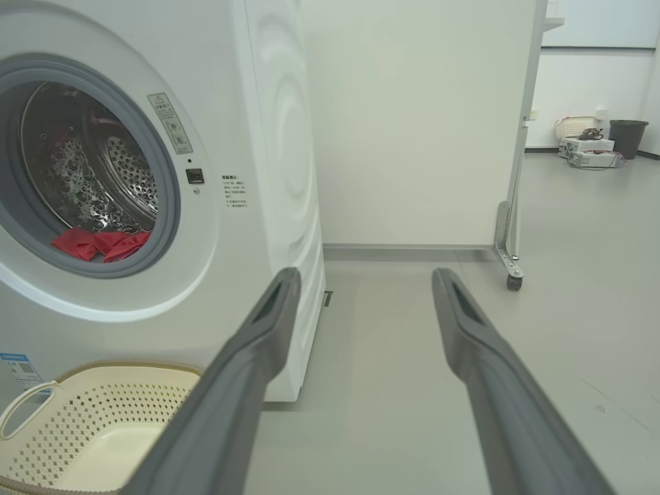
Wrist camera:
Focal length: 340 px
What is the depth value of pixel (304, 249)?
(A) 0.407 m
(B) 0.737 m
B
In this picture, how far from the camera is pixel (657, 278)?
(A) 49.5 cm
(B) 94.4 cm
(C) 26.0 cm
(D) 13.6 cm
B
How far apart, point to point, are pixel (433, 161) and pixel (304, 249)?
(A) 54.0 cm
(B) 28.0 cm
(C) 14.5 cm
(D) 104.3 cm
A
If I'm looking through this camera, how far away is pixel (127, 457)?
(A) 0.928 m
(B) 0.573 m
B
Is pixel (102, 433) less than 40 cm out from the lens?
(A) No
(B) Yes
A
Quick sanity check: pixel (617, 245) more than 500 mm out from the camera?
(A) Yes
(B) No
A
